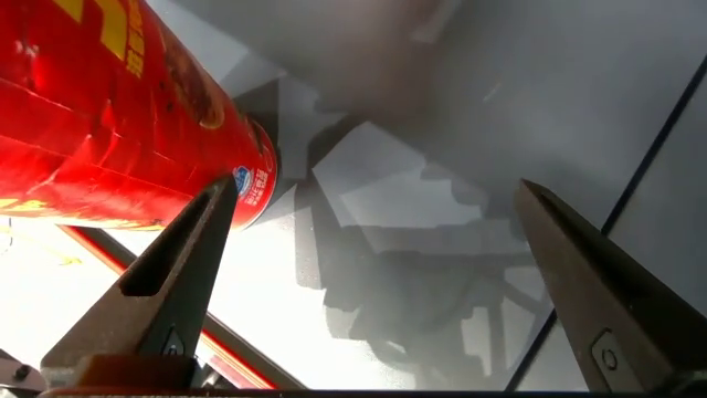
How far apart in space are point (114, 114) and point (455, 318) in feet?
0.533

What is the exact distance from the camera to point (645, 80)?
195 mm

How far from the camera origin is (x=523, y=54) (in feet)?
0.662

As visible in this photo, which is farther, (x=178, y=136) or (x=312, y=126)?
(x=312, y=126)

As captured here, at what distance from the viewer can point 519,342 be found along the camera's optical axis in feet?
0.571

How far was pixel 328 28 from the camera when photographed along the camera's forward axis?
0.212 m

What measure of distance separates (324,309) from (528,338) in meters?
0.100

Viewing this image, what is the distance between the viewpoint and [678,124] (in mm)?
189

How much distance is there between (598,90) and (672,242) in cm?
8.6

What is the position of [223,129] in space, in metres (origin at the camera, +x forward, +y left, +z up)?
(0.130, 0.046, 0.024)

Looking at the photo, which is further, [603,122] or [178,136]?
[603,122]

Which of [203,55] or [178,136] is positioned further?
[203,55]

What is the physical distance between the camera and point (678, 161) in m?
0.186

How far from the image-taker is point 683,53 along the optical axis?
0.196 meters

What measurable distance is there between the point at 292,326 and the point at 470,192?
0.114 metres

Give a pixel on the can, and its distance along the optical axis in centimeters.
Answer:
(122,122), 8.4 centimeters

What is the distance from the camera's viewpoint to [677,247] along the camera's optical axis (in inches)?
7.01

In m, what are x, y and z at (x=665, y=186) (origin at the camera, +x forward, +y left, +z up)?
(0.184, -0.159, 0.006)
